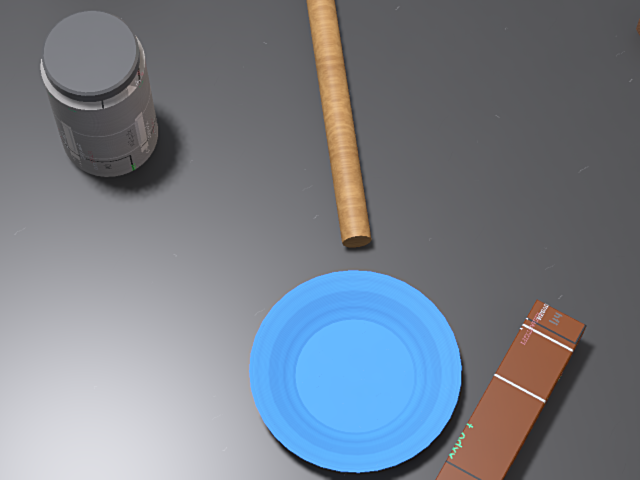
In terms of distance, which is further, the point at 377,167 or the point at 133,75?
the point at 377,167

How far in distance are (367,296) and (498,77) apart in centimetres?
24.3

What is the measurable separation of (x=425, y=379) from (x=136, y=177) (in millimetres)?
306

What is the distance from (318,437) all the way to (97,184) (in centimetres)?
29.7

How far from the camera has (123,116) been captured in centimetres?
139.7

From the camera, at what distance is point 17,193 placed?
1487 millimetres

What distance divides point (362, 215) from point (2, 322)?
12.30 inches

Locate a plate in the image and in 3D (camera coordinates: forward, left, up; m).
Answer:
[355,371], at (1.422, -0.029, -0.108)

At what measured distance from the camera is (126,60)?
1.36 metres

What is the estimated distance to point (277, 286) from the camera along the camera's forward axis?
145.5 cm

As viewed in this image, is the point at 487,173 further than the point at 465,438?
Yes

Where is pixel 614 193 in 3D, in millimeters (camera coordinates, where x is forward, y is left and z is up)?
(1489, -253, 40)

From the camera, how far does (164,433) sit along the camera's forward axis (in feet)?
4.61

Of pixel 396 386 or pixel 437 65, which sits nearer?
pixel 396 386

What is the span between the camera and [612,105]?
4.991 ft

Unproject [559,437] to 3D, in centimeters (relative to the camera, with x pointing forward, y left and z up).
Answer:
(140.5, -19.4, -16.0)

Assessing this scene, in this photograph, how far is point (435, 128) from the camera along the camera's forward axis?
4.961ft

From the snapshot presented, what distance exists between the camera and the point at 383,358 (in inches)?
56.14
